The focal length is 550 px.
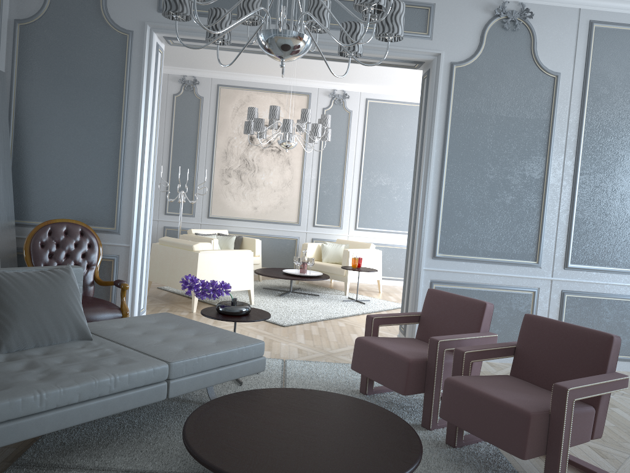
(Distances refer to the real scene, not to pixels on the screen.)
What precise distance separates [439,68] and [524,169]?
0.97 meters

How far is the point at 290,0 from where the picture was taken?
3.90 m

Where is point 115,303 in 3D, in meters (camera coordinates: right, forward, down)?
(-1.45, 3.95, 0.55)

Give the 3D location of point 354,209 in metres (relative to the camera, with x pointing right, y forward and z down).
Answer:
(0.55, 7.65, -0.24)

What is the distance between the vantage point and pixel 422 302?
4.05 m

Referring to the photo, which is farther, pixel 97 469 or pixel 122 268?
pixel 122 268

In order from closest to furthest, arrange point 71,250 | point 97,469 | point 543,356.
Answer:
point 97,469 < point 543,356 < point 71,250

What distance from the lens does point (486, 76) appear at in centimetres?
399

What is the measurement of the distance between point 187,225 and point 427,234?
4.38 m

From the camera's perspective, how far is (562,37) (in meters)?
4.01

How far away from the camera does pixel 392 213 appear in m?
7.68

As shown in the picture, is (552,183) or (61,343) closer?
(61,343)

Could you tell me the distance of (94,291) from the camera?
3.94m

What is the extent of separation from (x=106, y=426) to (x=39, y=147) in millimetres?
2285

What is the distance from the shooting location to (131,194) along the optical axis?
3.92 meters

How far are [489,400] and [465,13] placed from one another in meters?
2.88

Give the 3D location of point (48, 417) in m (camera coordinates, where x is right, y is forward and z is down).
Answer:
(-0.91, 1.87, 0.65)

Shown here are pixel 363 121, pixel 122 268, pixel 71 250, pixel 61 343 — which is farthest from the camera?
pixel 363 121

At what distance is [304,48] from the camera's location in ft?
7.27

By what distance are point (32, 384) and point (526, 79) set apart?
3.68 meters

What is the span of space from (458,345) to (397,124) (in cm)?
530

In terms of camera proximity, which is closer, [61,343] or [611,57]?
[61,343]

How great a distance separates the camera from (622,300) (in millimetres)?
4130
